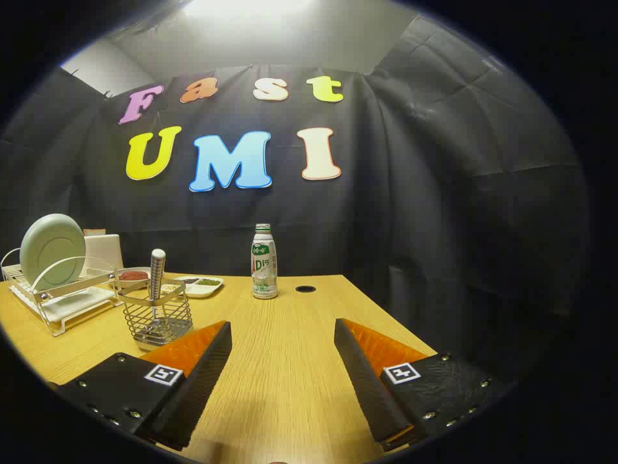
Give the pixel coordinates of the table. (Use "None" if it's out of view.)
column 281, row 386

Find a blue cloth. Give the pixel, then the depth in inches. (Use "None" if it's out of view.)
None

